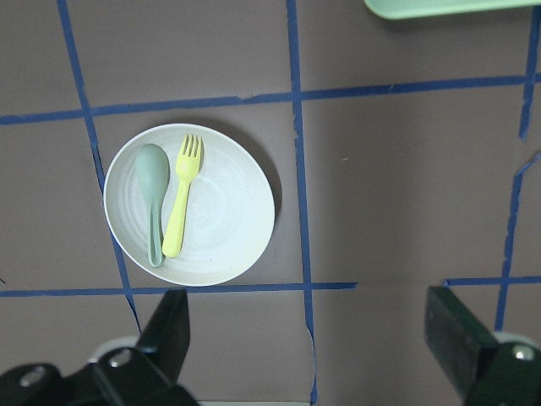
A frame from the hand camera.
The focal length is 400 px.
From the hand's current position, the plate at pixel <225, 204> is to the left.
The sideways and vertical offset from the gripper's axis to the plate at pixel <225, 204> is 3.2 in to the left and 1.2 in down.
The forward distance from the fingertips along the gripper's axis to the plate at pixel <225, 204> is 12.3 in.
